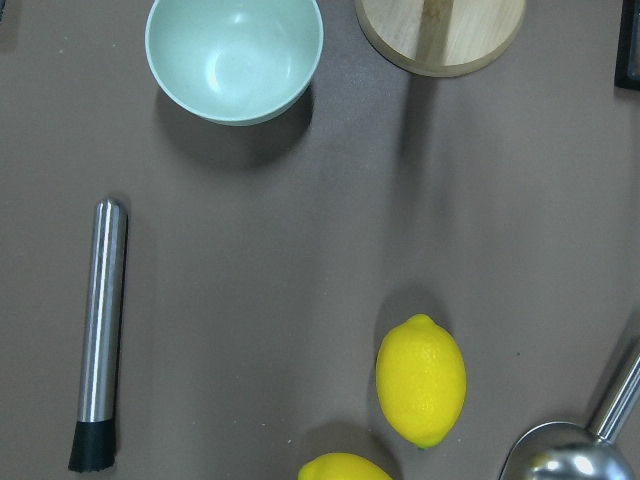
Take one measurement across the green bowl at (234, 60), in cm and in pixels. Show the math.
Real size ≈ 12.6 cm
Edge pixels: (148, 62), (317, 62)
Apparent size = 317 − 148 = 169 px
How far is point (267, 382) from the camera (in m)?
0.370
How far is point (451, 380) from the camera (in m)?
0.311
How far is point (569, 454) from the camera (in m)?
0.339
